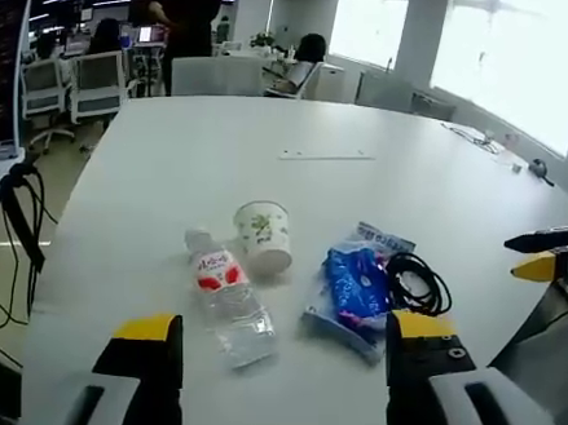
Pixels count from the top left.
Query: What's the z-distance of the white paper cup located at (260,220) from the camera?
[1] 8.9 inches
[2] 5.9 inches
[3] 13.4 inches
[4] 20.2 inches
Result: 3
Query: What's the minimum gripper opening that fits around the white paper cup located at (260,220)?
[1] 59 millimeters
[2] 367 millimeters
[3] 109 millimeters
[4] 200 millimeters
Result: 1
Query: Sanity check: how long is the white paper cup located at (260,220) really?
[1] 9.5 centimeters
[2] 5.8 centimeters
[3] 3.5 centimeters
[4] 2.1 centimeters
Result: 1
